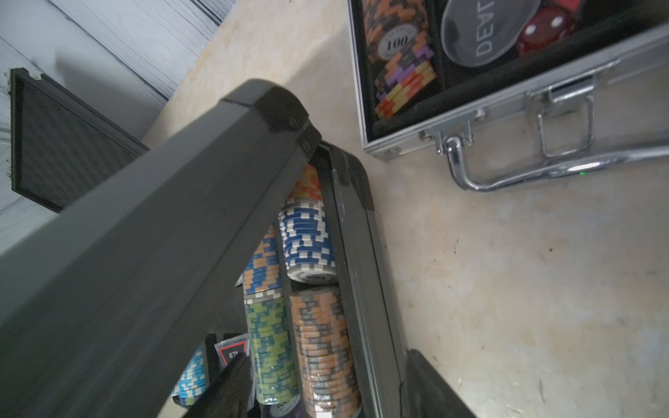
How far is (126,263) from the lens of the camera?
0.080 meters

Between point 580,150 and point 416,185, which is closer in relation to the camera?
point 580,150

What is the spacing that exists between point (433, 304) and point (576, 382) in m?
0.072

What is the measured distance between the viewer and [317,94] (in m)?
0.229

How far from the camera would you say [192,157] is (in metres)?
0.101

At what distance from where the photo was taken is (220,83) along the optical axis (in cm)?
35.0

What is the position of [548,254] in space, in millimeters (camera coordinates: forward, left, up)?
(125, -117, -19)

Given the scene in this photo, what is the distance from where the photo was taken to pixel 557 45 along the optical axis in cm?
10.2

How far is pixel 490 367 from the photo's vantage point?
0.140 metres

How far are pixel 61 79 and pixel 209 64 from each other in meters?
0.304

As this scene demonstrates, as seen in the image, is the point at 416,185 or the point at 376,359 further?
the point at 416,185

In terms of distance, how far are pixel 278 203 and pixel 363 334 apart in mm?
86

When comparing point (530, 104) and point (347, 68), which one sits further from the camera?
point (347, 68)

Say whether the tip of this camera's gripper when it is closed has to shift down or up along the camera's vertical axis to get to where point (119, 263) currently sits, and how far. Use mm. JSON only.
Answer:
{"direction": "up", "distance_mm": 36}

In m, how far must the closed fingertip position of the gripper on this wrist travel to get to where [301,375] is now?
0.067

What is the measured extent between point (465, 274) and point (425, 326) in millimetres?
44

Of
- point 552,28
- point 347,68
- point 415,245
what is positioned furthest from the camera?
point 347,68

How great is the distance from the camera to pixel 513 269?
5.27 inches

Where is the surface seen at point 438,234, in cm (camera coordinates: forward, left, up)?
(15.9, -7.3, -1.1)

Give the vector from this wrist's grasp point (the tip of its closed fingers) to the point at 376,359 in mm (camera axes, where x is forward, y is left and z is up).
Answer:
(41, -26, -27)

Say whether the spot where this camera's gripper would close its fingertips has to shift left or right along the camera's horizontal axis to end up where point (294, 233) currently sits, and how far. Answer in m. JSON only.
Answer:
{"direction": "left", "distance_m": 0.024}

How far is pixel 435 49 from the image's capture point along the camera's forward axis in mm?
142

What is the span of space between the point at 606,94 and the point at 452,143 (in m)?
0.069

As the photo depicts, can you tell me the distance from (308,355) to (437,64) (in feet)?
0.589

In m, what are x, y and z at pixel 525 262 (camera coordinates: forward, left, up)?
(0.131, -0.109, -0.024)

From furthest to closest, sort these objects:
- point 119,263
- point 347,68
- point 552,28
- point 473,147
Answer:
point 347,68 > point 473,147 > point 552,28 > point 119,263

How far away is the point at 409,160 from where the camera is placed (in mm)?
173
